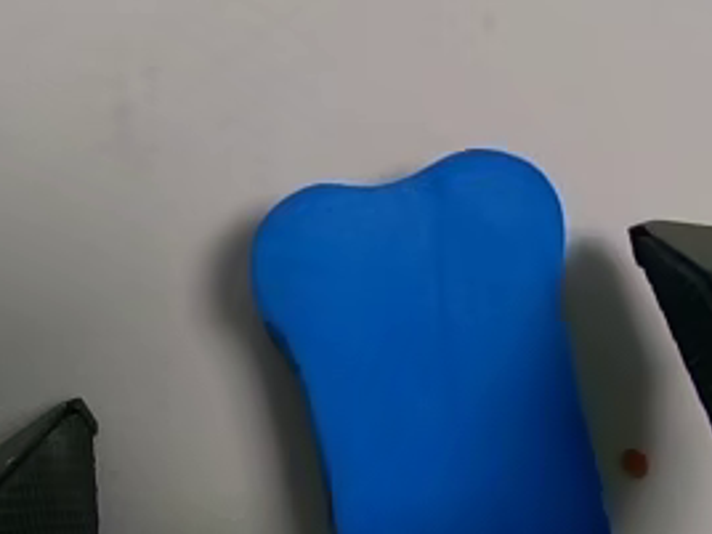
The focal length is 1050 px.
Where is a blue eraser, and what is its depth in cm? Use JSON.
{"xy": [410, 293], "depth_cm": 13.7}
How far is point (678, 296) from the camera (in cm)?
11.3
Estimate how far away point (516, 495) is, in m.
0.128
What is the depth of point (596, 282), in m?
0.162
